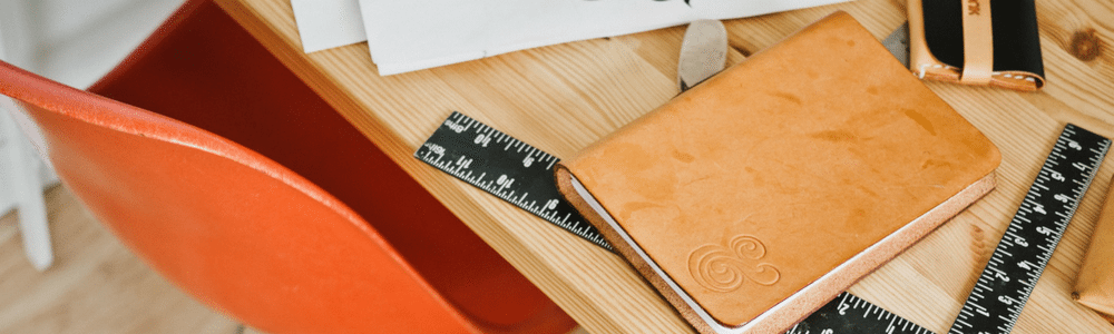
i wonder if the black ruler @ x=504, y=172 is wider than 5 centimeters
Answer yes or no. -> no
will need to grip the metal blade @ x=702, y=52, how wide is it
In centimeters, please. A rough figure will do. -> Looks like 3 centimeters.
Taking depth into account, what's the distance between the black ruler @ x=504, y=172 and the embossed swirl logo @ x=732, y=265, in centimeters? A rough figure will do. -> 15 centimeters or so.
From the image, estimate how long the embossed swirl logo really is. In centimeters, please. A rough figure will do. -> It measures roughly 4 centimeters.
